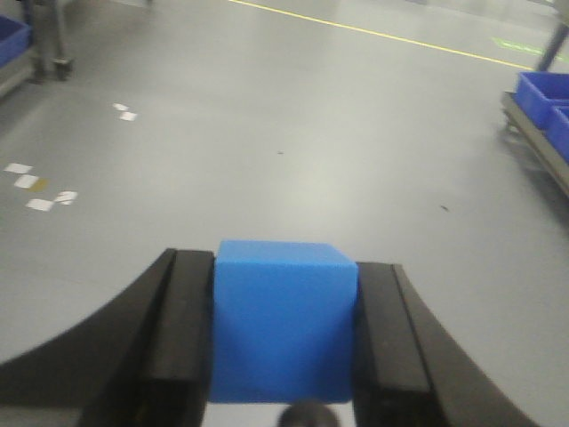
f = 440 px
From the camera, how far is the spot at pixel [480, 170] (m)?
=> 2.10
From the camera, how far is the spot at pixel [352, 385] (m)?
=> 0.10
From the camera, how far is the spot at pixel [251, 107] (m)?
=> 2.15
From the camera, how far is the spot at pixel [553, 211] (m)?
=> 1.94
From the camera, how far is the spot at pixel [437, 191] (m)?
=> 1.89
